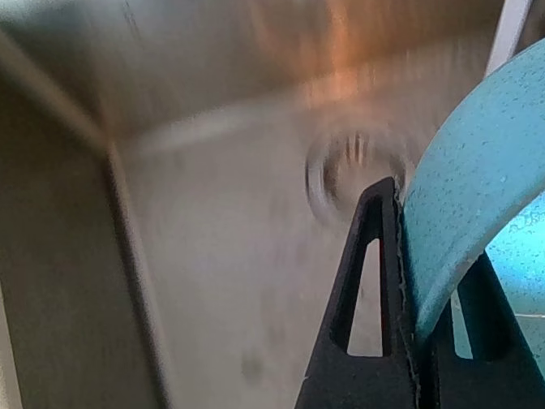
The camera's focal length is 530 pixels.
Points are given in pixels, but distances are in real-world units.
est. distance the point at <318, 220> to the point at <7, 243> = 0.274 metres.
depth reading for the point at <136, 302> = 0.503 metres.
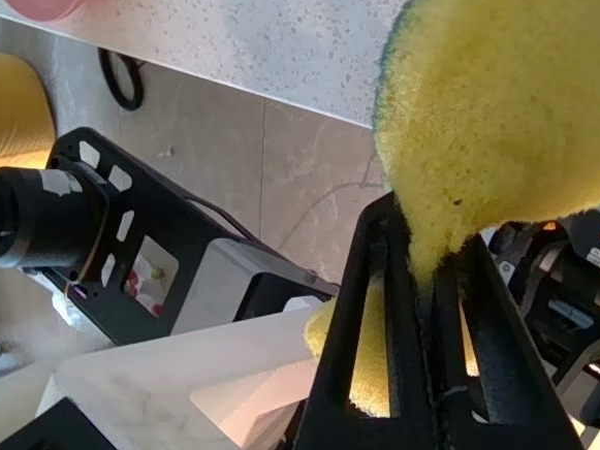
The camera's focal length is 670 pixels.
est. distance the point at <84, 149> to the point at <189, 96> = 1.242 metres.
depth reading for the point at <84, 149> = 0.644 metres.
